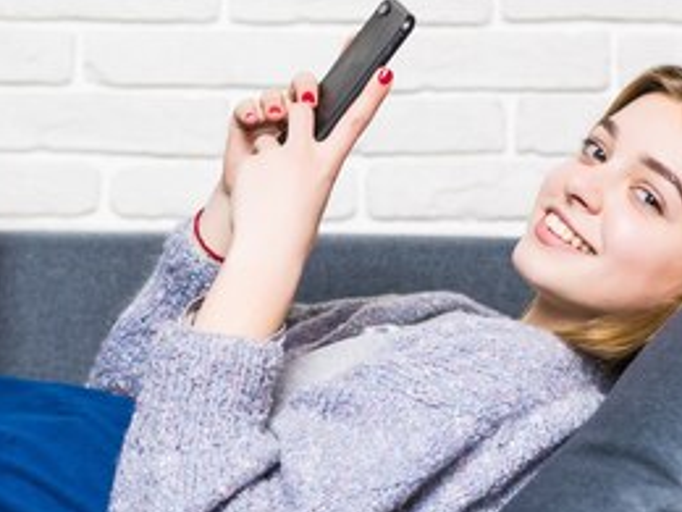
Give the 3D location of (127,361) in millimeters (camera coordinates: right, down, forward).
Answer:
(-207, 102, 1738)

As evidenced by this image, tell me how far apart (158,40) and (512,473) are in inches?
35.9

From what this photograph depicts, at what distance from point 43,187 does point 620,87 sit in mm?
686

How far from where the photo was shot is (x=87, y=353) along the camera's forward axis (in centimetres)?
187

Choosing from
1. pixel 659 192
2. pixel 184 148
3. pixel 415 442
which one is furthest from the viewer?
pixel 184 148

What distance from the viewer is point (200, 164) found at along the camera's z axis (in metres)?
2.13

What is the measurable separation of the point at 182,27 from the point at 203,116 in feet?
0.35

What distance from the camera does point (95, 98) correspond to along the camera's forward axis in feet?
6.99

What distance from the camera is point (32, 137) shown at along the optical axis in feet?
6.98

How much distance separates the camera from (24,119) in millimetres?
2127

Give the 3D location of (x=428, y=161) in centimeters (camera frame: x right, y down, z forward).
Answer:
(10, -11, 214)

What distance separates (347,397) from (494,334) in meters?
0.15

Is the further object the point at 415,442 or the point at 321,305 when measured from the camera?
the point at 321,305

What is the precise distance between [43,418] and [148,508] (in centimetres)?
26

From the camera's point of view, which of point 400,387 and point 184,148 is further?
point 184,148

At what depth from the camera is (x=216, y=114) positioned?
6.98ft

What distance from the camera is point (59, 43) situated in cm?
213

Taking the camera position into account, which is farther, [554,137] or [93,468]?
[554,137]

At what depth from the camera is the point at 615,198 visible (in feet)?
5.30

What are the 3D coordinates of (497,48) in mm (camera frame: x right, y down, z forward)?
(182, -243, 2138)

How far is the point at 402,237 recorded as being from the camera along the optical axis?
6.21 feet

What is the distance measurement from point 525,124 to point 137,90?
1.50 feet

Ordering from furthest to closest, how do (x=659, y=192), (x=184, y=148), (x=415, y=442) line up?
(x=184, y=148) > (x=659, y=192) > (x=415, y=442)
